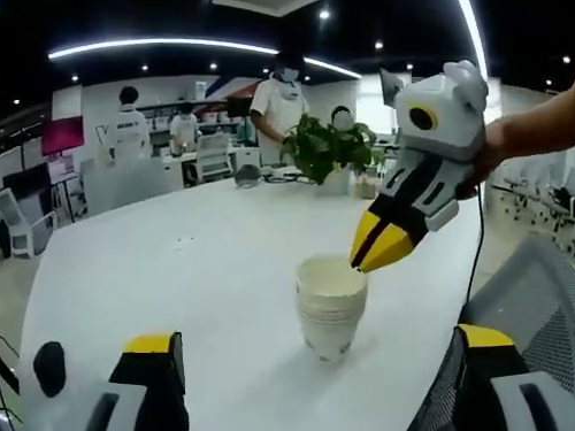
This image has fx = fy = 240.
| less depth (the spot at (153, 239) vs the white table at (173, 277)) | The white table at (173, 277) |
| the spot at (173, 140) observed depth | 4092 mm |
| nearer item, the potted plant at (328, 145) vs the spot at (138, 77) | The potted plant at (328, 145) |
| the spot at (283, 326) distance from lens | 322 mm |
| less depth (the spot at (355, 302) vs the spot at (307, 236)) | The spot at (355, 302) |
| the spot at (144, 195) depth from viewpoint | 1025 mm |
